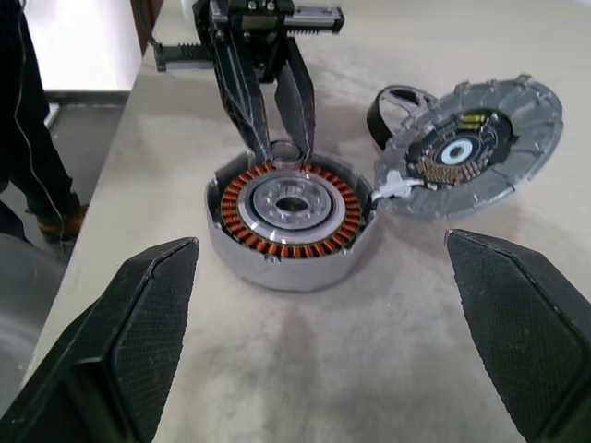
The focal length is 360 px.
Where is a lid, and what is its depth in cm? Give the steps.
Location: (460, 148)
Endpoints: (383, 155), (558, 140)
Apparent span = sqrt((558 - 383)^2 + (155 - 140)^2) = 176 px
Physical span: about 8.8 cm
Depth = focal length * physical span / apparent span = 360 * 8.8 / 176 = 18.0 cm
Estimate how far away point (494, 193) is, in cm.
15.0
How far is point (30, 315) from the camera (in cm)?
32.4
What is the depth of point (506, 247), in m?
0.081
